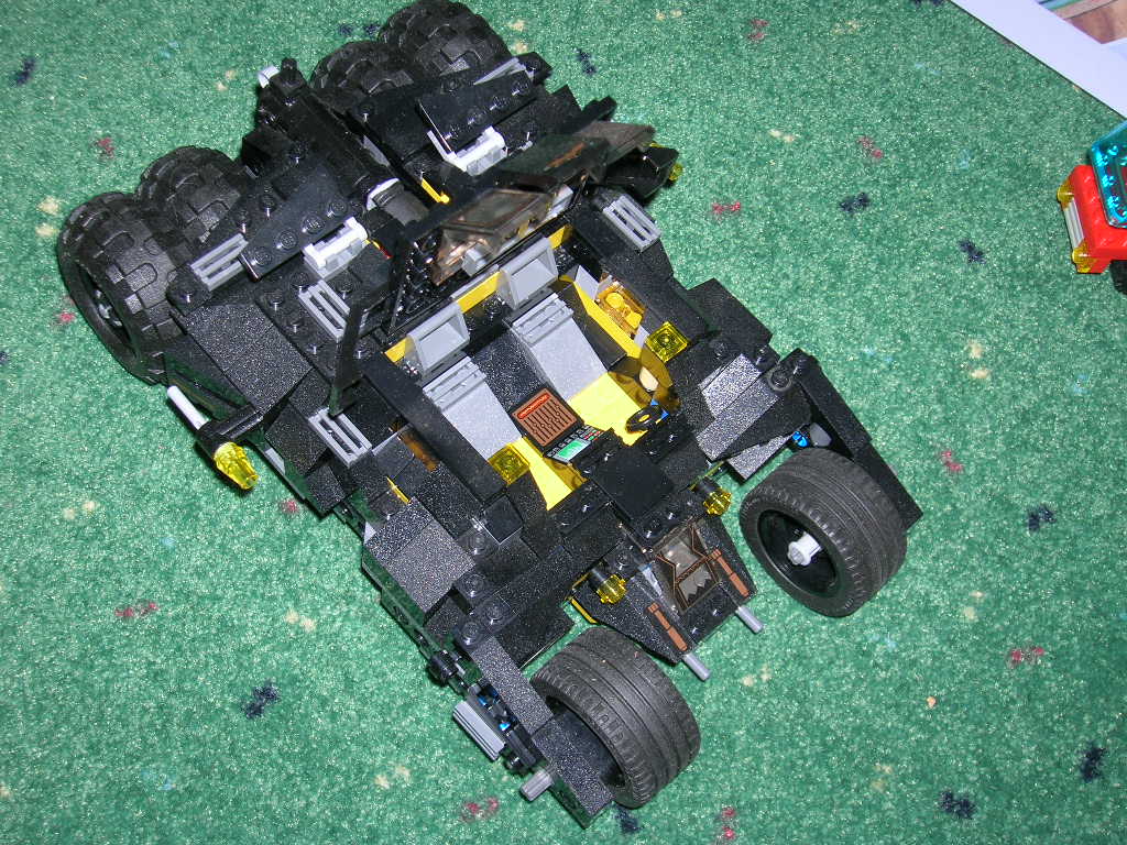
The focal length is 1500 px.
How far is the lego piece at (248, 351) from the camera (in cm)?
39.3
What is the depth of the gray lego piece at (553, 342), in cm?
42.5
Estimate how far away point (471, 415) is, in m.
0.406
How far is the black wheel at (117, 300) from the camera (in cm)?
42.1
